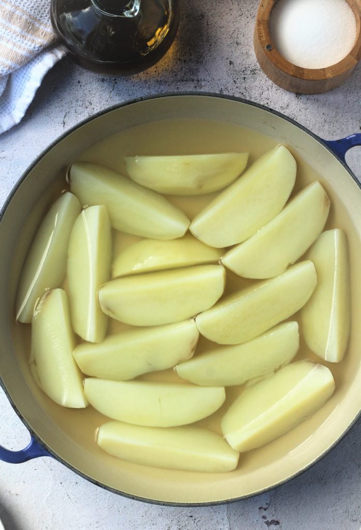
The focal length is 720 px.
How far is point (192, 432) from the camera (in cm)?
54.3
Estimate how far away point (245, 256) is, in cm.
52.9
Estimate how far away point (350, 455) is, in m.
0.56
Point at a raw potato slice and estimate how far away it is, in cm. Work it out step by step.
Pixel: (168, 446)
Edge pixels: (96, 436), (239, 457)
Size in the image = √((239 − 96)² + (457 − 436)²) = 145 px
Physical size ≈ 10.8 cm
Depth = focal length × physical size ÷ size in the image = 720 × 10.8 ÷ 145 = 53.6 cm
